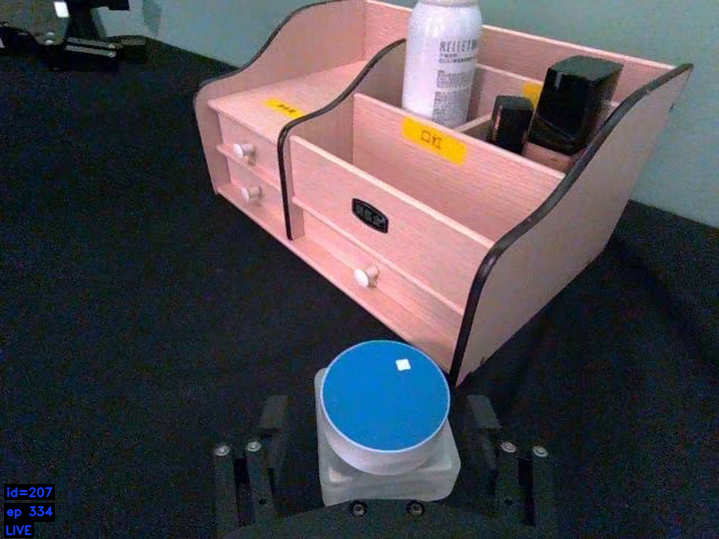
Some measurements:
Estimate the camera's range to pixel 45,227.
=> Roughly 362 millimetres from the viewpoint.
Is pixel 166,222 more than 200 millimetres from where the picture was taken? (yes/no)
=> Yes
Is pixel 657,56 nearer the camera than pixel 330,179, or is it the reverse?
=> Pixel 330,179 is closer.
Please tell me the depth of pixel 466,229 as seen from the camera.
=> Around 210 millimetres.
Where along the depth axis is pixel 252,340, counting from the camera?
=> I'd say 276 millimetres.
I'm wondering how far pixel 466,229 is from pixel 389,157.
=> It's about 118 millimetres.
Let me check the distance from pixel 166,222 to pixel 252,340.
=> Estimated: 157 millimetres.
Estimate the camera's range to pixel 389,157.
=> 308 millimetres from the camera.
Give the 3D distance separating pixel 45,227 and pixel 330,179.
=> About 258 millimetres.
